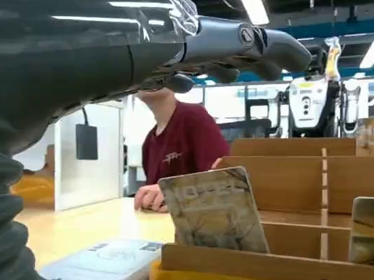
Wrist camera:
- the surface at 149,200 behind the surface at 289,180 (depth): 31.6 cm
- the surface at 26,194 distance to camera: 65.7 cm
- more remote of the surface at 330,236 and the surface at 299,183: the surface at 299,183
- the surface at 289,180 / the surface at 149,200 distance: 36.1 cm
- distance from the surface at 244,257 to the surface at 26,194: 61.8 cm
- 3D dist the surface at 292,246 to the surface at 299,183: 9.1 cm
- the surface at 292,246 depth estimate: 16.7 cm
- the surface at 244,257 distance to camera: 15.4 cm
